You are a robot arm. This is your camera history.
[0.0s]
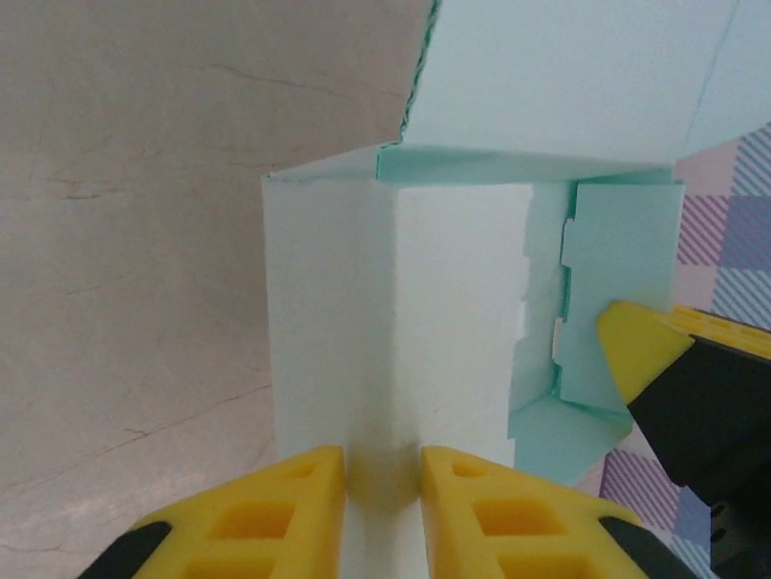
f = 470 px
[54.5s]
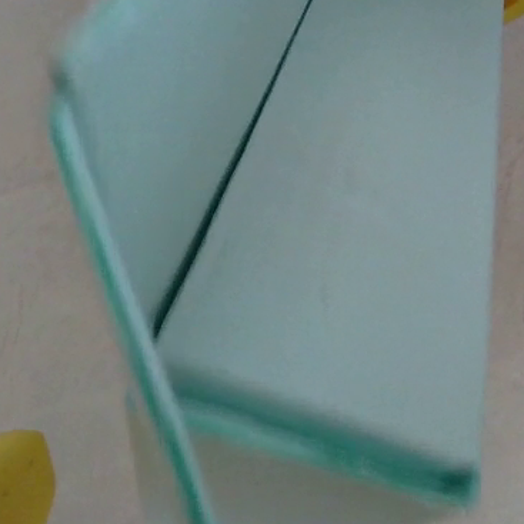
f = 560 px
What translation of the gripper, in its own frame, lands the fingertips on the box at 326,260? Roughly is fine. Right 0 centimetres, up 4 centimetres and back 0 centimetres.
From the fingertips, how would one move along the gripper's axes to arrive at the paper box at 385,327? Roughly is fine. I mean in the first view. Right 0 centimetres, up 3 centimetres and forward 1 centimetre.
